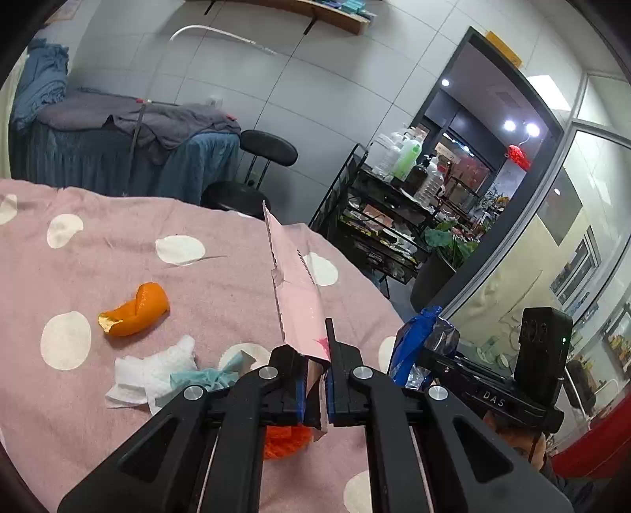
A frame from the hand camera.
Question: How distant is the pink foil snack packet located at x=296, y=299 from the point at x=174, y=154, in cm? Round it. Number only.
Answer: 81

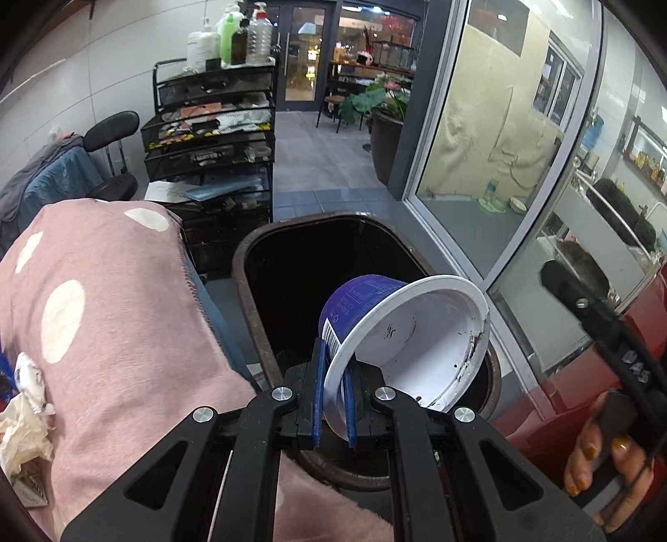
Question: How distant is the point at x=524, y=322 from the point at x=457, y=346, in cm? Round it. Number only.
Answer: 113

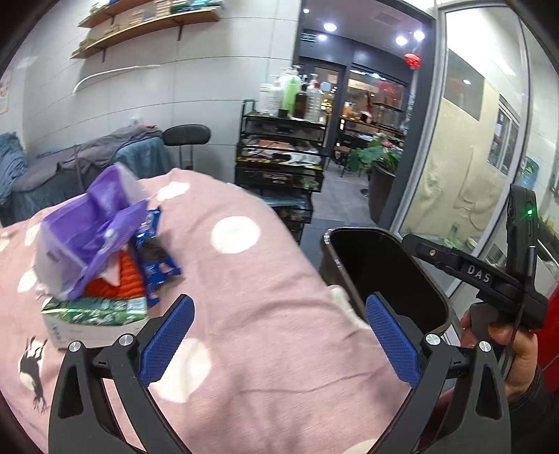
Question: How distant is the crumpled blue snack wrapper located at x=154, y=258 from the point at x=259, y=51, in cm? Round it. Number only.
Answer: 132

